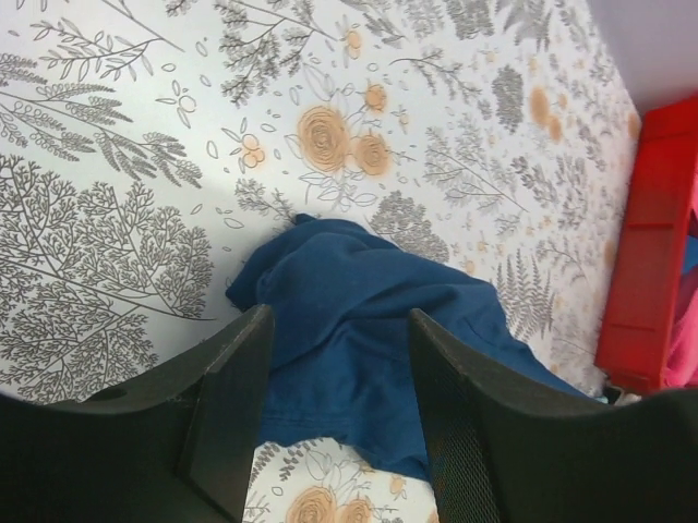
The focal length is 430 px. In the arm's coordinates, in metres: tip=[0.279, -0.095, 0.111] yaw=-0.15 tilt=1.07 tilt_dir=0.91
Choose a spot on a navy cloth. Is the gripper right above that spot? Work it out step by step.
Navy cloth: pixel (340, 288)
Going straight down, the gripper lands at: (214, 298)
Offset right in the picture: about 0.033 m
Offset up in the picture: about 0.007 m
Picture right, in the arm's axes = (cos(yaw), sin(yaw)) = (cos(-0.15), sin(-0.15)) = (0.989, -0.149)
Picture up, in the arm's axes = (-sin(yaw), cos(yaw)) = (0.149, 0.989)
Move = offset right * picture right + offset up * picture up = 0.033 * (0.989, -0.149) + 0.007 * (0.149, 0.989) = (0.034, 0.002) m
Target = tip + move = (0.279, -0.095) + (0.034, 0.002) = (0.313, -0.093) m
Length of the move = sqrt(0.034^2 + 0.002^2) = 0.034 m
Lined up (within 0.02 m)? 0.034 >= 0.02, so no
